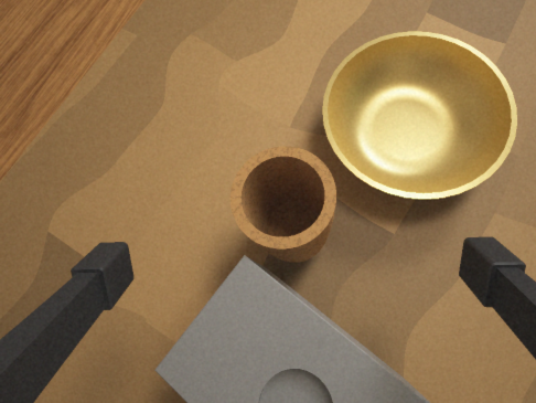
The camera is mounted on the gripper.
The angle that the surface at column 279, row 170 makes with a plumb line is 0 deg.
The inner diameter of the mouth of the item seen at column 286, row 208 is 4 centimetres.
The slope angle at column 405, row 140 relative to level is 0 deg.
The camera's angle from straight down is 18 deg.
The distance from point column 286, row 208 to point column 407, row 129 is 9 centimetres.
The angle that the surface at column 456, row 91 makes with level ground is 40 deg.
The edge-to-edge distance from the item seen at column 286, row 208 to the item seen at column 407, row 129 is 2 centimetres.
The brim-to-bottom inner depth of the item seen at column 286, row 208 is 7 centimetres.
